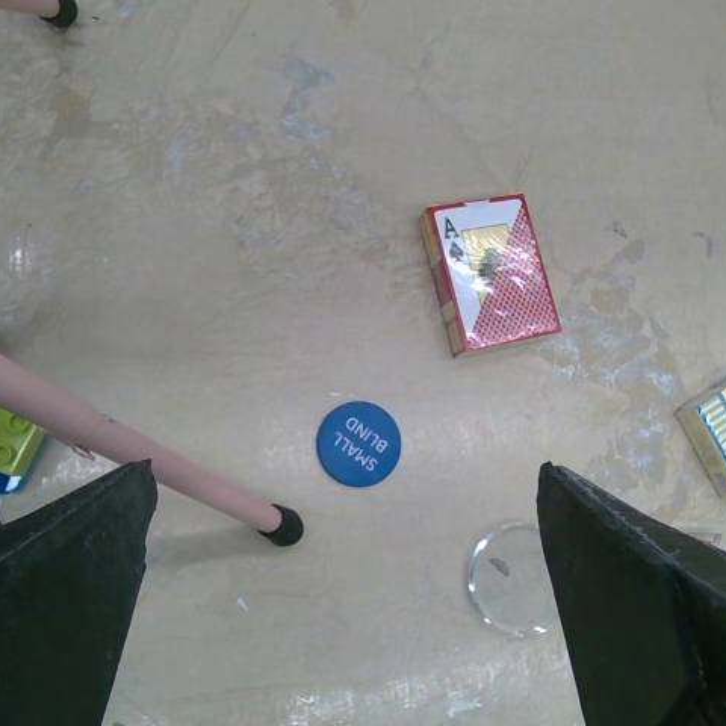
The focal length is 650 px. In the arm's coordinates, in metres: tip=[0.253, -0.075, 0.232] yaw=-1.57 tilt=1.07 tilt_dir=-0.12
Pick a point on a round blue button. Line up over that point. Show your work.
Round blue button: pixel (359, 437)
Going straight down, the gripper lands at: (275, 496)
Offset right in the picture ≈ 0.046 m
Offset up in the picture ≈ 0.033 m
Picture right, in the arm's axes = (cos(yaw), sin(yaw)) = (cos(-1.57), sin(-1.57)) = (0.001, -1.000)
Picture up, in the arm's axes = (-sin(yaw), cos(yaw)) = (1.000, 0.001)
Move = offset right * picture right + offset up * picture up = 0.046 * (0.001, -1.000) + 0.033 * (1.000, 0.001) = (0.033, -0.046) m
Target = tip + move = (0.253, -0.075) + (0.033, -0.046) = (0.286, -0.121) m
Distance to move = sqrt(0.033^2 + (-0.046)^2) = 0.057 m
Lined up before the move (within 0.02 m)? 0.057 >= 0.02, so no
